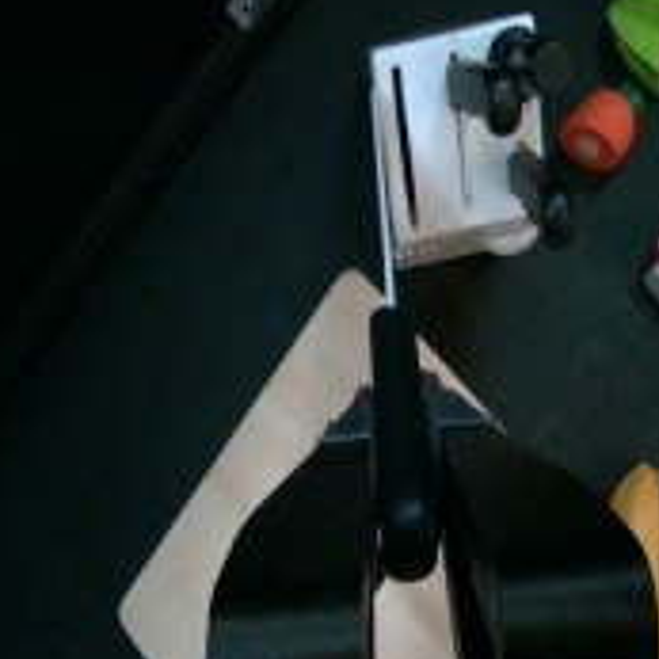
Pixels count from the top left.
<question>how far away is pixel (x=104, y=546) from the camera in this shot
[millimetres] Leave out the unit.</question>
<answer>372</answer>
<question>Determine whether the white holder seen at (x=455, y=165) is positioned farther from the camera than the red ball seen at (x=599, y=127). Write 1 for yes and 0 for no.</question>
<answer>0</answer>
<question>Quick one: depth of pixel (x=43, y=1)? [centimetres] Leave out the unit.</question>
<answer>28.5</answer>
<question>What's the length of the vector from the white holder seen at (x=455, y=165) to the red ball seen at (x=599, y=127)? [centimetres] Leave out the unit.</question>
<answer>12.8</answer>
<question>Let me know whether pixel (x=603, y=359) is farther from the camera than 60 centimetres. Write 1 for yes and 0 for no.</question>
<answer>0</answer>
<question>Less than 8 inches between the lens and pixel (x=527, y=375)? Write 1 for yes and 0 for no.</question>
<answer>0</answer>
